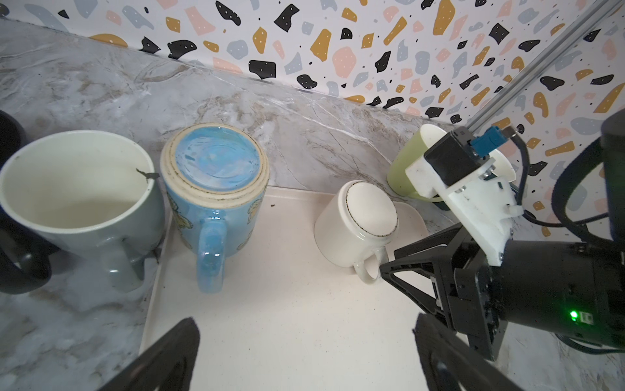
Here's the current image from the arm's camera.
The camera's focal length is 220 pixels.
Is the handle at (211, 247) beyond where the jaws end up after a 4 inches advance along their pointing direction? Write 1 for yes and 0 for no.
0
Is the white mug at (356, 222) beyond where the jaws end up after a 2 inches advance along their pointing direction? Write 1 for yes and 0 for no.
1
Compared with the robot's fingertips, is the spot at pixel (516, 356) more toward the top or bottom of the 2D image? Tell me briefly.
The spot at pixel (516, 356) is closer to the bottom edge than the robot's fingertips.
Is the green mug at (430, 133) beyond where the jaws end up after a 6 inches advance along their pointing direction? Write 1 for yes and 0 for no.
1
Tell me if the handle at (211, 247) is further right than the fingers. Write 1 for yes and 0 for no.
0
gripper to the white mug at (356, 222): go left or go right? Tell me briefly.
Going by the photo, right.
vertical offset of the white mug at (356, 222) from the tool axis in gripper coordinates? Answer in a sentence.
Move the gripper 1.4 inches down.
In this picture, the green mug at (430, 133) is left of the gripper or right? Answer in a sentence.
I'd say right.
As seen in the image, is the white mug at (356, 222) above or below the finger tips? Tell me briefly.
The white mug at (356, 222) appears above the finger tips in the image.
